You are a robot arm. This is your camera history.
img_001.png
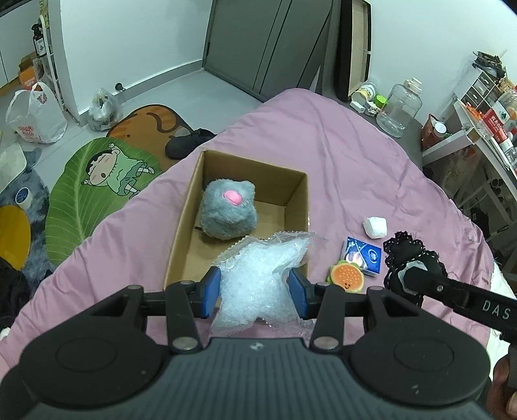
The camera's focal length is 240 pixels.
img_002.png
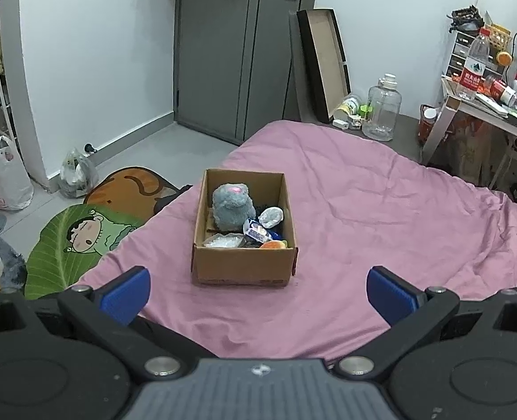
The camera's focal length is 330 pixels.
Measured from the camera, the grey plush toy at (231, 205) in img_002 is 55.7 cm away.
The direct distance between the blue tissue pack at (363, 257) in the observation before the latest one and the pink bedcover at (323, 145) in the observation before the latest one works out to 26.4 cm.
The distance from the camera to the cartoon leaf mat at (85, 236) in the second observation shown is 115.2 cm.
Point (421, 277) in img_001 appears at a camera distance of 15.0 cm.
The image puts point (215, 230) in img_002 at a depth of 61.6 cm.
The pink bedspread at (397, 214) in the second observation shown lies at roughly 70.2 cm from the camera.
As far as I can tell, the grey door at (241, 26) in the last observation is 143.7 cm from the camera.
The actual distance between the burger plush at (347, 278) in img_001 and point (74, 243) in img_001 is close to 85.7 cm.
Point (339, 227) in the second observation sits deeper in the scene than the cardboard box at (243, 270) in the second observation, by 15.2 cm.
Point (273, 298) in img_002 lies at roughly 52.3 cm from the camera.
